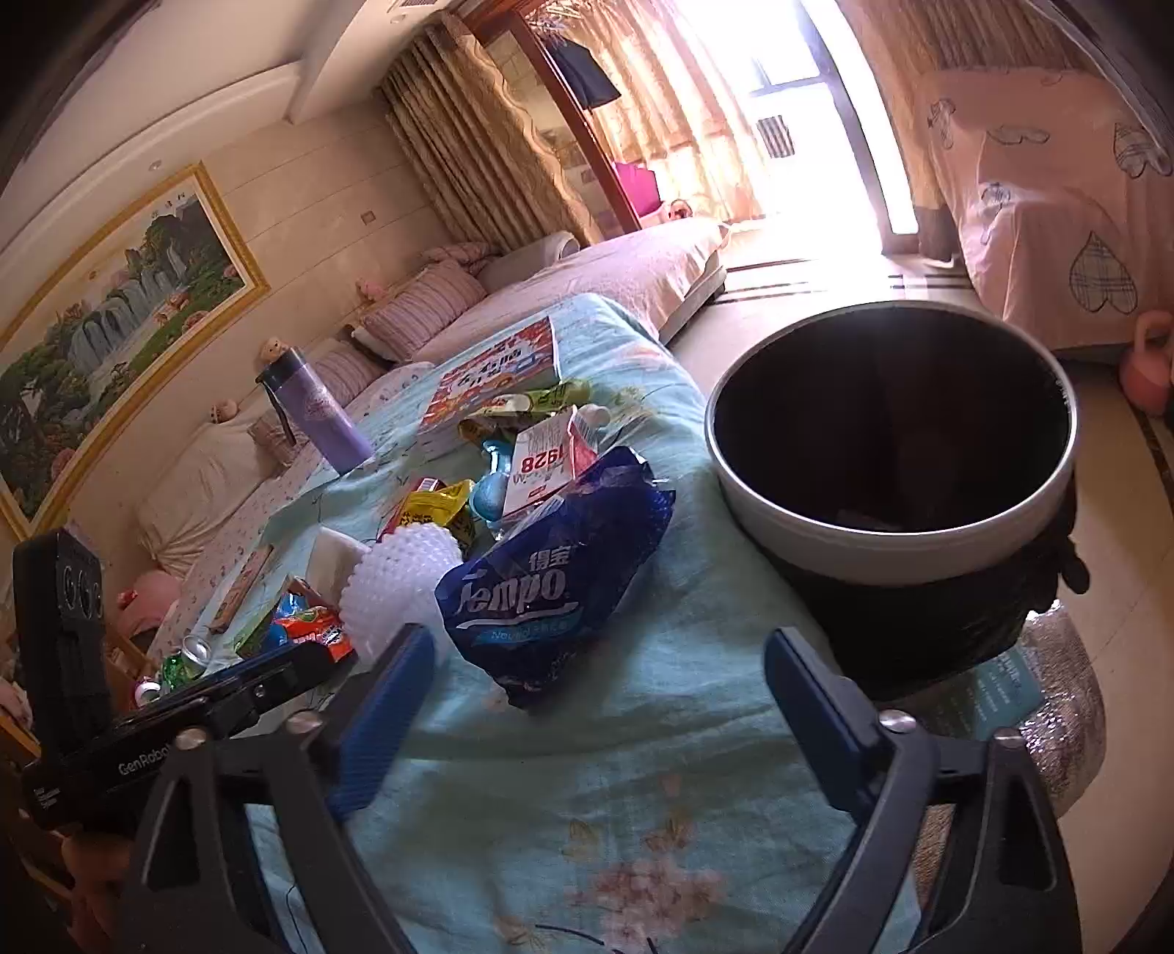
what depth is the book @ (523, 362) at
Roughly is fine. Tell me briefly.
The book @ (523, 362) lies at roughly 45 centimetres from the camera.
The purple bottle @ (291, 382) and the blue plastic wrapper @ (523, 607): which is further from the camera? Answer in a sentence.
Between the purple bottle @ (291, 382) and the blue plastic wrapper @ (523, 607), the one lying at greater depth is the purple bottle.
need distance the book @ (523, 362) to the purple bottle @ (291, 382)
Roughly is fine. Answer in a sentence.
Taking depth into account, the book @ (523, 362) and the purple bottle @ (291, 382) are 32 centimetres apart.
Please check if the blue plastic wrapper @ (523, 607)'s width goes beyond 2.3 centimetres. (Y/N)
Y
